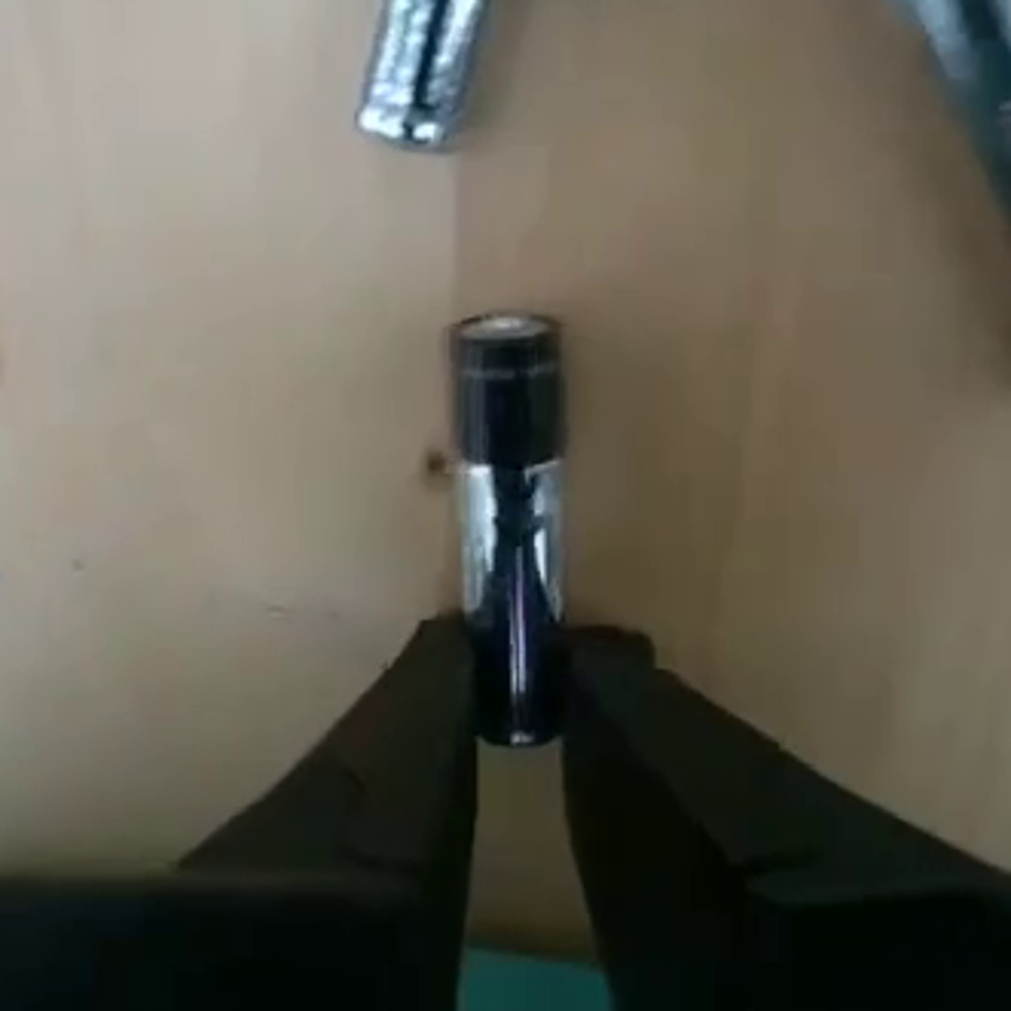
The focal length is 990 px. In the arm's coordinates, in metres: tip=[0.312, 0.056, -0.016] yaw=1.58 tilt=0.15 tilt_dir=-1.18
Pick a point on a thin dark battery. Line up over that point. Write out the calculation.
Thin dark battery: pixel (505, 517)
Going straight down, the gripper lands at: (536, 667)
Offset right in the picture: about -0.002 m
Offset up in the picture: about 0.025 m
Picture right, in the arm's axes = (cos(yaw), sin(yaw)) = (cos(1.58), sin(1.58)) = (-0.009, 1.000)
Picture up, in the arm's axes = (-sin(yaw), cos(yaw)) = (-1.000, -0.009)
Move = offset right * picture right + offset up * picture up = -0.002 * (-0.009, 1.000) + 0.025 * (-1.000, -0.009) = (-0.025, -0.002) m
Target = tip + move = (0.312, 0.056) + (-0.025, -0.002) = (0.287, 0.054) m
Length of the move = sqrt((-0.025)^2 + (-0.002)^2) = 0.025 m
Lined up already (within 0.02 m)? 0.025 >= 0.02, so no
